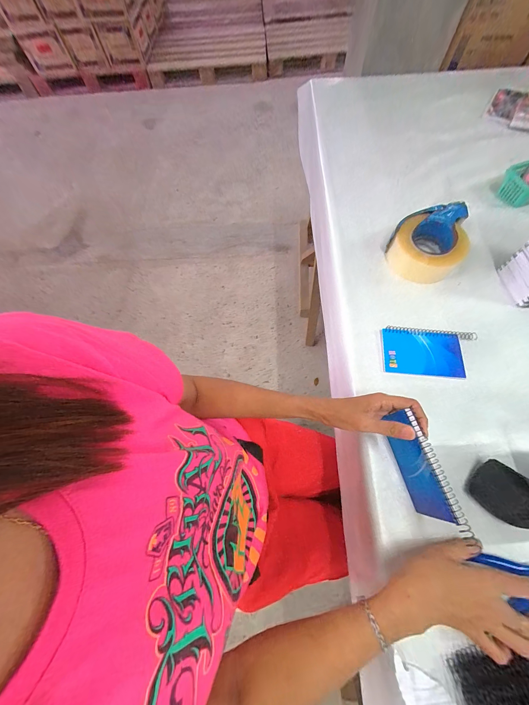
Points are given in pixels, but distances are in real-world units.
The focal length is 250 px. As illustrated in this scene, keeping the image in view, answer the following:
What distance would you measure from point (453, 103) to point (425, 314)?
650mm

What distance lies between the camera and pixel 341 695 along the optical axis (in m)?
0.703

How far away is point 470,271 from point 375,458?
411 mm

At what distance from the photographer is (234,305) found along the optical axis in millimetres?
1371

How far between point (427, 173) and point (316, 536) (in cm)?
84.7

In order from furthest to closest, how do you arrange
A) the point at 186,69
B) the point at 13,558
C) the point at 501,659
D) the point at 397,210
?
the point at 186,69
the point at 397,210
the point at 501,659
the point at 13,558

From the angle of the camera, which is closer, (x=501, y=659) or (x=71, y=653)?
(x=71, y=653)

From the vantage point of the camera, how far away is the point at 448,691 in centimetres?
28.2

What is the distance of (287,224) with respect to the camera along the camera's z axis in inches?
59.22

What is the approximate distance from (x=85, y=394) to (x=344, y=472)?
448mm

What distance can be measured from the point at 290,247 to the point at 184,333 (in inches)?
30.48

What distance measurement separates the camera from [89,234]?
1.453 m

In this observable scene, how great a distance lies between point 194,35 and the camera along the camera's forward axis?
1285 millimetres

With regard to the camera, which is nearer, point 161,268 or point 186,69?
point 161,268

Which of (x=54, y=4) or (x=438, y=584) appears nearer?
(x=438, y=584)

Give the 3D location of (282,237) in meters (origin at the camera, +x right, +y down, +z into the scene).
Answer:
(0.109, -0.682, 1.485)

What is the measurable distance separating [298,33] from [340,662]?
104.78 inches

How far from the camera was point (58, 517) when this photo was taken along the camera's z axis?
145 mm

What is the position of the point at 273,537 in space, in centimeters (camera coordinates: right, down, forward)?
(1.6, 34.2, 46.2)

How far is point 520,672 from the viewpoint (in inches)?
10.90

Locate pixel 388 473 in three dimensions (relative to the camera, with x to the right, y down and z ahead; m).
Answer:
(0.183, 0.178, 0.368)

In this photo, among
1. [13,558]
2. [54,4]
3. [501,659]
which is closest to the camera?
[13,558]

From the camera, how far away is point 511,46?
2.460 feet
